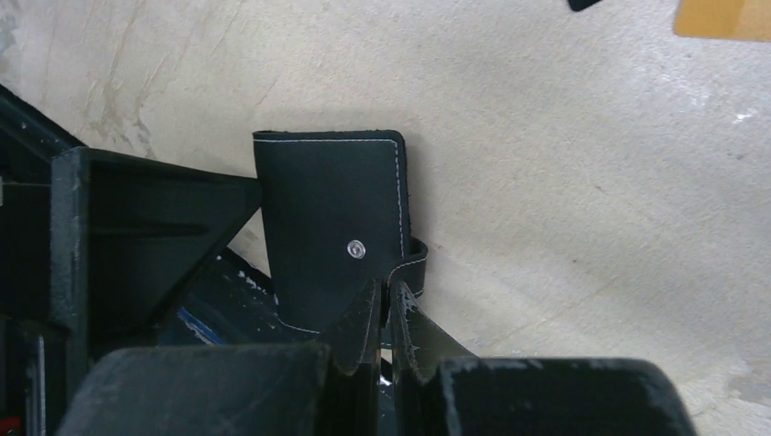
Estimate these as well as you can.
fingers to the orange VIP card how far
Roughly is fine. Write numbers in words. Answer: five inches
